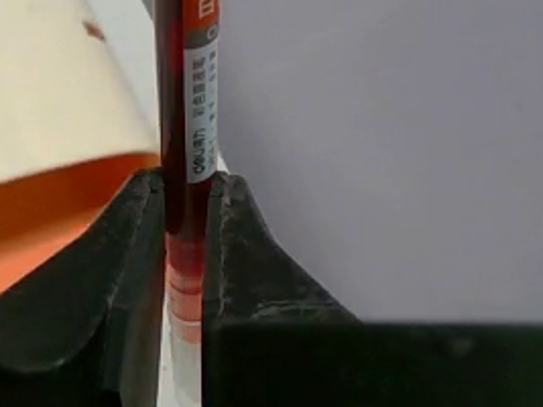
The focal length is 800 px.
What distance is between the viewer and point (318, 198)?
2.586ft

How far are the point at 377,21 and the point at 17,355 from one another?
67.7 cm

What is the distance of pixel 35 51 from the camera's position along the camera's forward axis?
280mm

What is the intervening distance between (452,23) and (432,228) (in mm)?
186

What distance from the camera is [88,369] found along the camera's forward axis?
0.06 m

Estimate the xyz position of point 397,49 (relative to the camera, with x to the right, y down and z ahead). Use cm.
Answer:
(11.2, -13.7, 71.1)

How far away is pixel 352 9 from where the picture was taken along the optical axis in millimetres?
721

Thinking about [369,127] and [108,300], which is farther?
[369,127]

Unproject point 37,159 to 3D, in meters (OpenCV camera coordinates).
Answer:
(-0.077, -0.014, 0.259)

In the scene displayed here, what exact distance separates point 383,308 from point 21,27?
566 mm

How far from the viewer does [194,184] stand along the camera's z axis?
139mm

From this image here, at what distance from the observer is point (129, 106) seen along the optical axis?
1.060 ft

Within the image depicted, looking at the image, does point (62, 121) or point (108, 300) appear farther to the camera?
point (62, 121)

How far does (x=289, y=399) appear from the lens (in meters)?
0.03

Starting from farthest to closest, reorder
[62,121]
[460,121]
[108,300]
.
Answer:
[460,121]
[62,121]
[108,300]

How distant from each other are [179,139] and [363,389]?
10.0cm

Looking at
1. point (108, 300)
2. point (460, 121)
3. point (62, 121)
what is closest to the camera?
point (108, 300)

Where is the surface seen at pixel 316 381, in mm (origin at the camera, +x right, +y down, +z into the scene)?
(2, 7, 34)

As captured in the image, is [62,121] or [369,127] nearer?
[62,121]

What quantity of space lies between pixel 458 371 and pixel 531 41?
26.37 inches

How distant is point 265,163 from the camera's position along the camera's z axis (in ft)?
2.65

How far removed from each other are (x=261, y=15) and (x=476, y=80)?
0.709 ft

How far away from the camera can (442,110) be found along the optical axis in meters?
0.71
